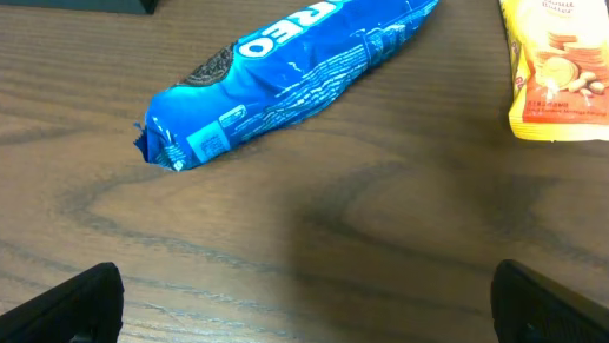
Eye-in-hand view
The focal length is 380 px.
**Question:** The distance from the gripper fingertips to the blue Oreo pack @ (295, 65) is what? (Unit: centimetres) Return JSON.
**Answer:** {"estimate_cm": 12.7}

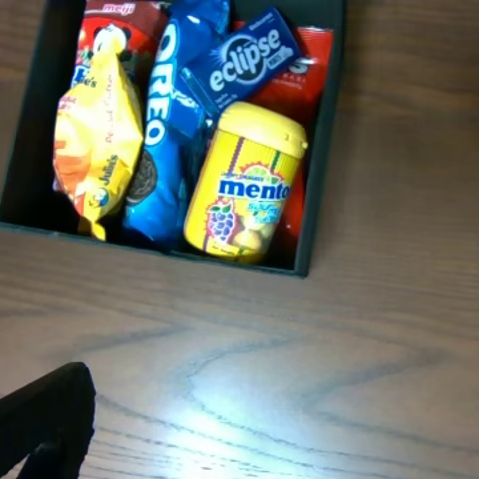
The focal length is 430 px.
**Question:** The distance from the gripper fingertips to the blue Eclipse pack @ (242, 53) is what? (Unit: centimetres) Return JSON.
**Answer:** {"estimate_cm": 27.8}

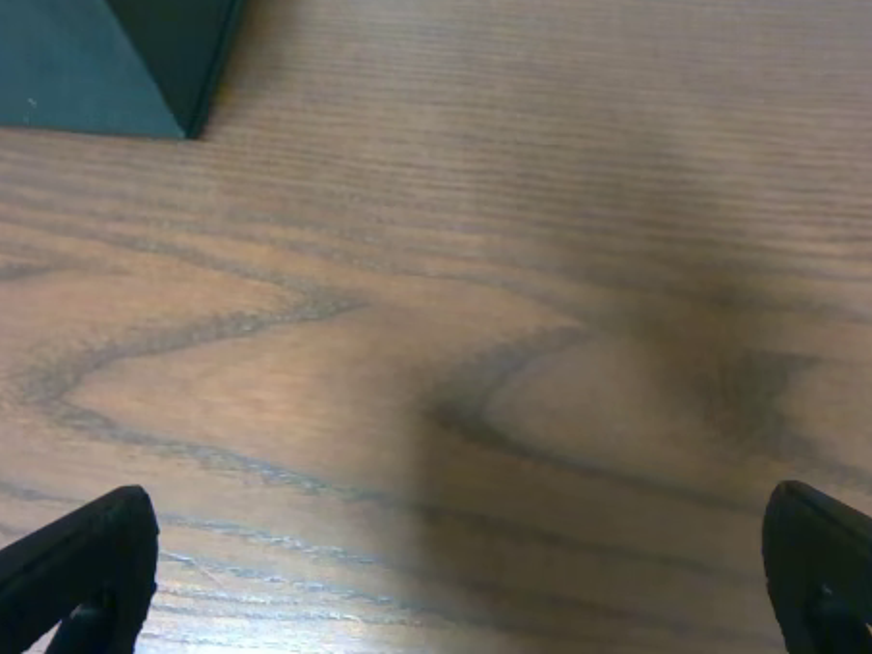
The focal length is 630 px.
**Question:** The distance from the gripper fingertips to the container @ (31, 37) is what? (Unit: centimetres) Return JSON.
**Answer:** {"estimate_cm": 21.0}

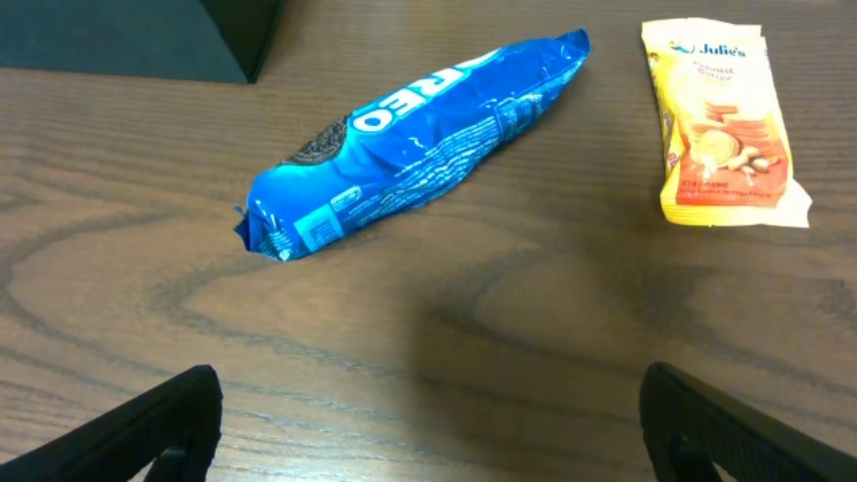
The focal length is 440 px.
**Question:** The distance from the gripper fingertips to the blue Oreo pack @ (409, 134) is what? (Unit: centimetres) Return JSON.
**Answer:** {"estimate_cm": 12.8}

